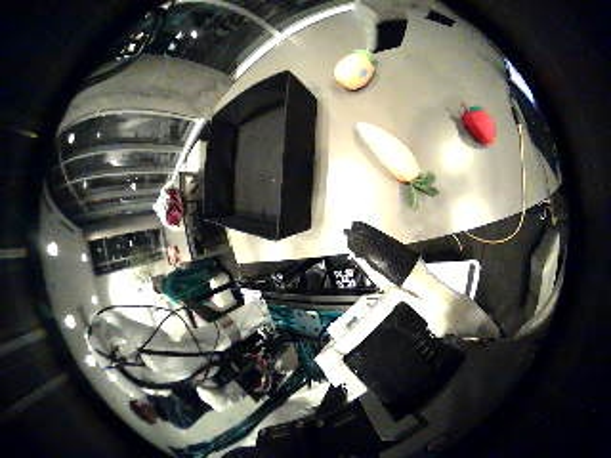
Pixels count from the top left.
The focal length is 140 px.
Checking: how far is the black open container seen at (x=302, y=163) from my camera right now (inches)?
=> 12 inches
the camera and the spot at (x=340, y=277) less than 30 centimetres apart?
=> No
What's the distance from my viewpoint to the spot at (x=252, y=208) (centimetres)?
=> 51 centimetres
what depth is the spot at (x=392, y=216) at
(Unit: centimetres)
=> 29 centimetres
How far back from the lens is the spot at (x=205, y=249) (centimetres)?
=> 237 centimetres
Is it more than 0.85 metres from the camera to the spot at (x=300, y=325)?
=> No
